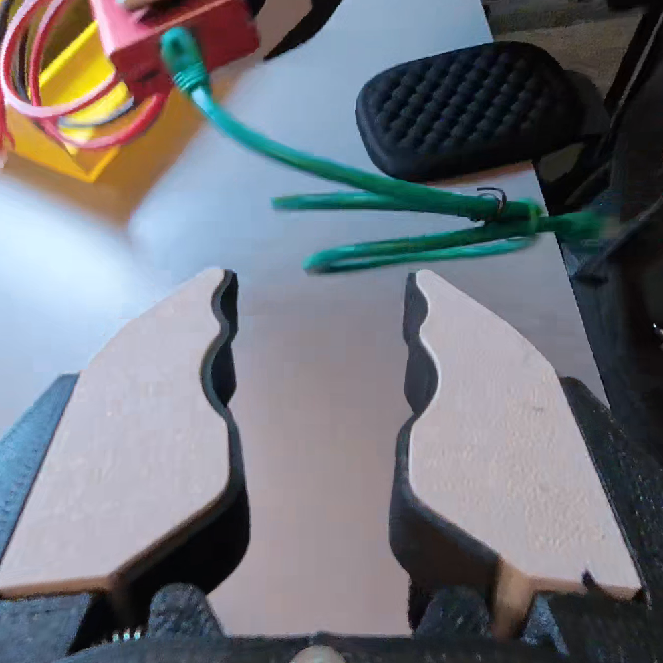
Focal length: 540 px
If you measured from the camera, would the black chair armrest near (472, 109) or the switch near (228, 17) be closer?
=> switch
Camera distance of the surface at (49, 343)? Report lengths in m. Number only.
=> 0.407
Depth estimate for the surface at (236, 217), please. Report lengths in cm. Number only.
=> 44.3
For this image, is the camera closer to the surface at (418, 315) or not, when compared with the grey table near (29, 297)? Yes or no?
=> Yes.
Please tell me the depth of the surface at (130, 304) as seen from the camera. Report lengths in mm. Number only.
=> 415
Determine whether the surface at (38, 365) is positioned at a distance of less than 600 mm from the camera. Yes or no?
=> Yes.
